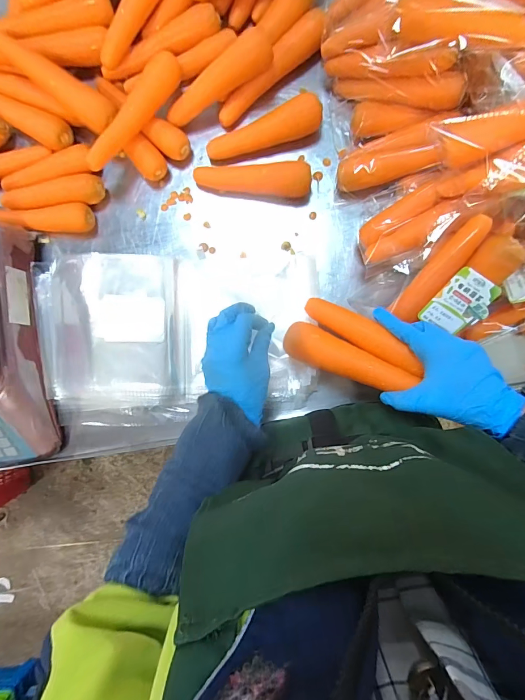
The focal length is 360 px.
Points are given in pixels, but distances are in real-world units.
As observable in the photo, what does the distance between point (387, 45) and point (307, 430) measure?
47.3 centimetres

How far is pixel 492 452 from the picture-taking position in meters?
0.28

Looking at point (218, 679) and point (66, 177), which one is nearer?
point (218, 679)

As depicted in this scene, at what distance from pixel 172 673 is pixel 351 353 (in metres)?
0.34

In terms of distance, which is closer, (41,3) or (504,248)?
(504,248)

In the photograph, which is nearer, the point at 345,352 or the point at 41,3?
the point at 345,352

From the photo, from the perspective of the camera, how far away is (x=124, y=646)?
0.780 ft

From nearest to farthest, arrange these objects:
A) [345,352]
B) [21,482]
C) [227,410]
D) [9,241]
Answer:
[227,410]
[345,352]
[9,241]
[21,482]

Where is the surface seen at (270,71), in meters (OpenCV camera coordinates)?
(0.011, -0.389, 0.507)

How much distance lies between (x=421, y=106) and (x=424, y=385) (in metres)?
0.36

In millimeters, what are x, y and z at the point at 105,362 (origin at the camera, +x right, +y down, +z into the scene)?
(-215, 17, 497)

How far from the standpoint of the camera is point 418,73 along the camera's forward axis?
0.44 meters

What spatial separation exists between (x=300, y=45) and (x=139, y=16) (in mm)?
233

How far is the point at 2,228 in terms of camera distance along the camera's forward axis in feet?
1.61

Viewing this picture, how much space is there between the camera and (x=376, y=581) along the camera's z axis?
0.16m

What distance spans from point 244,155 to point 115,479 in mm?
1365

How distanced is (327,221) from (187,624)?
495 millimetres

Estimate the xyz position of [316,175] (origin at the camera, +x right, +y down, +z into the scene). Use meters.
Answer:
(0.079, -0.256, 0.532)

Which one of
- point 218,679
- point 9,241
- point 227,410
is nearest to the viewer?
point 218,679

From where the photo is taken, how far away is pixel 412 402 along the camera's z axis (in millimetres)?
391

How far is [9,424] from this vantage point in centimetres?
49.2

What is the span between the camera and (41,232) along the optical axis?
551mm

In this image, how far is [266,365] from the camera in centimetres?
42.2
